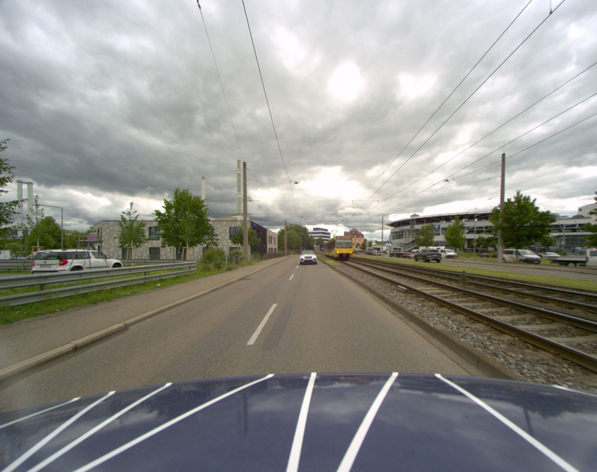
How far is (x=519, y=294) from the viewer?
8.26 meters

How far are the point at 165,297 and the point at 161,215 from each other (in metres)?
21.1

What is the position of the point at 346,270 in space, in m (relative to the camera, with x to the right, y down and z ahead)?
(3.99, 2.79, 19.25)

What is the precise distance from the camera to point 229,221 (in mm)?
46547

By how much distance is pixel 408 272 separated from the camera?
53.4 ft

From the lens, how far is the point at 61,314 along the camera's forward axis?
251 inches

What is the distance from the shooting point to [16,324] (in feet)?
18.1

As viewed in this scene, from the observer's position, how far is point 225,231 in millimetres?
46492

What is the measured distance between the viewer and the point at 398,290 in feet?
30.6

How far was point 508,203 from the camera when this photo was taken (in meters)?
27.5

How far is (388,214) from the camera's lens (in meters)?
28.4

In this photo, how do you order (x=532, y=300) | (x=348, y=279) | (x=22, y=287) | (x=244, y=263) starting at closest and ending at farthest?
1. (x=22, y=287)
2. (x=532, y=300)
3. (x=348, y=279)
4. (x=244, y=263)

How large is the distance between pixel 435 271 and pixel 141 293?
56.7ft

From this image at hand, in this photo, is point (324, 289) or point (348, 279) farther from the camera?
point (348, 279)

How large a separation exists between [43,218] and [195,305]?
21.3m

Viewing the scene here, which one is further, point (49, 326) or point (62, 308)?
point (62, 308)

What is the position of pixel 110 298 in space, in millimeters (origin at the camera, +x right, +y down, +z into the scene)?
(-6185, 2101, 8317)

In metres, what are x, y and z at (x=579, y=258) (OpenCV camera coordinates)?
(27.97, 2.24, 22.07)

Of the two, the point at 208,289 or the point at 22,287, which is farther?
the point at 208,289

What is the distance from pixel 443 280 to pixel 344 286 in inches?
208

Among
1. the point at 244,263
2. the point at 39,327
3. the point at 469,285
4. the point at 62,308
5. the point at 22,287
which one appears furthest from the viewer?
the point at 244,263

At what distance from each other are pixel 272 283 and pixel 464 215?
270 ft

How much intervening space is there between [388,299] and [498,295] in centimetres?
424
